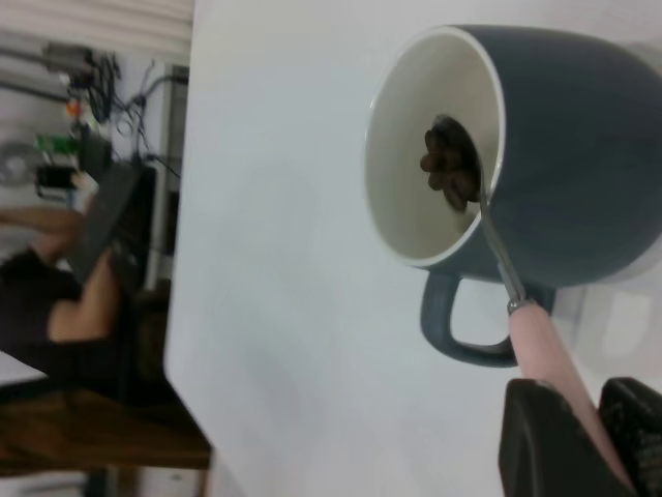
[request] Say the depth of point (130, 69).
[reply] Point (130, 69) sits about 140.7 cm away.
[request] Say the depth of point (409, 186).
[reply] Point (409, 186) sits about 23.1 cm away.
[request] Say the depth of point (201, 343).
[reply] Point (201, 343) sits about 68.5 cm away.
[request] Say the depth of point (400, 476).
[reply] Point (400, 476) sits about 36.1 cm away.
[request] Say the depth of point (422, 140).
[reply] Point (422, 140) sits about 22.8 cm away.
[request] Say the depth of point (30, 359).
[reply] Point (30, 359) sits about 177.3 cm away.
